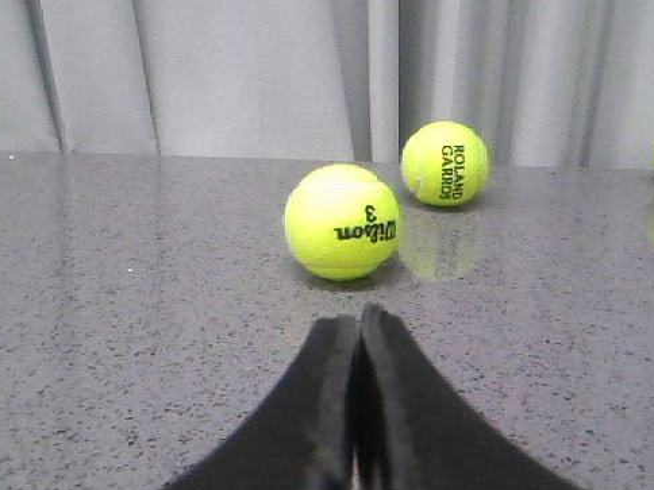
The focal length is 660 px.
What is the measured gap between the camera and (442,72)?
2.043 feet

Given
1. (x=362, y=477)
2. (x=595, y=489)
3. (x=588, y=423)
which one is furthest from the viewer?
(x=588, y=423)

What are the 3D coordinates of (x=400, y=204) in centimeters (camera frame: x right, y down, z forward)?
(6.0, -3.3, 53.7)

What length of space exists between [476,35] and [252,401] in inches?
17.75

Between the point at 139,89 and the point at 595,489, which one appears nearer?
the point at 595,489

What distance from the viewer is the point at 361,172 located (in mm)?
381

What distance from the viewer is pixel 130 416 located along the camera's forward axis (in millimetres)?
279

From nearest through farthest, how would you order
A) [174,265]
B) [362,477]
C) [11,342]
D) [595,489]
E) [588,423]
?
[362,477]
[595,489]
[588,423]
[11,342]
[174,265]

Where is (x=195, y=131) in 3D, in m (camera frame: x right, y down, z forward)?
(-0.133, -0.115, 0.670)

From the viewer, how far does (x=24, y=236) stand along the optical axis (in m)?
0.470

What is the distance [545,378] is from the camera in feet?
0.984

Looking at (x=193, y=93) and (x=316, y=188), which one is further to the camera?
(x=193, y=93)

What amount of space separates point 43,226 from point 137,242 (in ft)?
0.270

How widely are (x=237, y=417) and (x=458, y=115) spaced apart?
17.25 inches

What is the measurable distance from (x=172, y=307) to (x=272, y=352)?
0.076 meters

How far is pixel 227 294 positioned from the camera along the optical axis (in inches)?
15.03

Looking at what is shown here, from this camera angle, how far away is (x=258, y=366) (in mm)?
312

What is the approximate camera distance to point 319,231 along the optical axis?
1.189ft

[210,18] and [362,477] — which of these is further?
[210,18]

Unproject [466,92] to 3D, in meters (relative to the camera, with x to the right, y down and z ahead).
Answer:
(0.135, -0.147, 0.628)

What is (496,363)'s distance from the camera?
31.2 centimetres

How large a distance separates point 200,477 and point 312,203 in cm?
30.0

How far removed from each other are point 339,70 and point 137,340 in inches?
15.23
